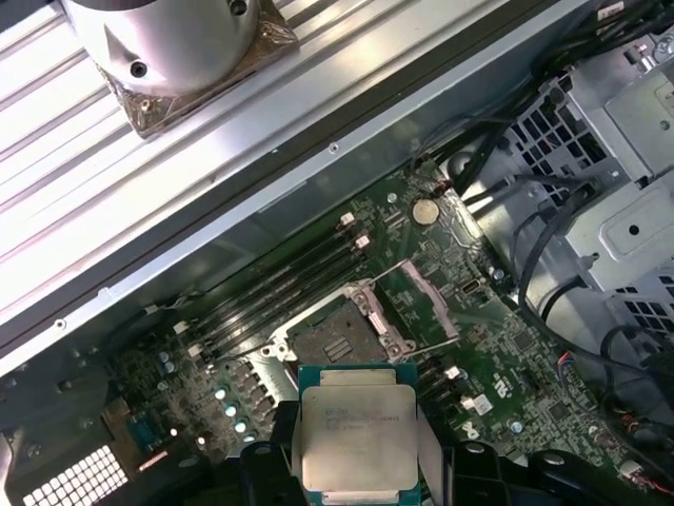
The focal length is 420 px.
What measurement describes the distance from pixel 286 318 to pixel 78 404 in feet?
0.470

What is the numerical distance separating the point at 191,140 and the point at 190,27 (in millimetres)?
91

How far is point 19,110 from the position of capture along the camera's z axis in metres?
0.358

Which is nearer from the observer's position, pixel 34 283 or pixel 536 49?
pixel 536 49

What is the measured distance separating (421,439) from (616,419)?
24.6cm

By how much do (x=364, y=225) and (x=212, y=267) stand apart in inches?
4.65

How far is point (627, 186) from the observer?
0.241 m

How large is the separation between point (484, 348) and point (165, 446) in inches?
9.72

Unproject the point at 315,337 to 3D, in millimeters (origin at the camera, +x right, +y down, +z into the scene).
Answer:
(-14, 60, 315)

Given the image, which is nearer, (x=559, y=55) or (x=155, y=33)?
(x=559, y=55)

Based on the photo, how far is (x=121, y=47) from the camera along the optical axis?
0.307 m

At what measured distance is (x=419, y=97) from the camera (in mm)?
179

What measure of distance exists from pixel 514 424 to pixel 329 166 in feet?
0.806

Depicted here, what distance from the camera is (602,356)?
30.0 centimetres

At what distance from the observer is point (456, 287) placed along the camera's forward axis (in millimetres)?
320

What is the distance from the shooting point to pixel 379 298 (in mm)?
321

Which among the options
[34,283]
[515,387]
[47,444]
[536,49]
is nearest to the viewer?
[47,444]

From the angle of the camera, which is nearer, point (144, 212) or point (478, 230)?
point (478, 230)

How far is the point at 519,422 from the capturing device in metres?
0.308

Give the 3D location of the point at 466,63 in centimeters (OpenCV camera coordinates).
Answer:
(5.7, -8.4, 17.9)

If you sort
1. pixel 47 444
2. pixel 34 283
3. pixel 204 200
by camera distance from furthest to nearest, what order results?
pixel 34 283 → pixel 47 444 → pixel 204 200

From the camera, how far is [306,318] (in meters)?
0.318

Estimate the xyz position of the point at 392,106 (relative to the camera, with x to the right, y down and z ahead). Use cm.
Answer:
(2.5, -6.4, 17.9)
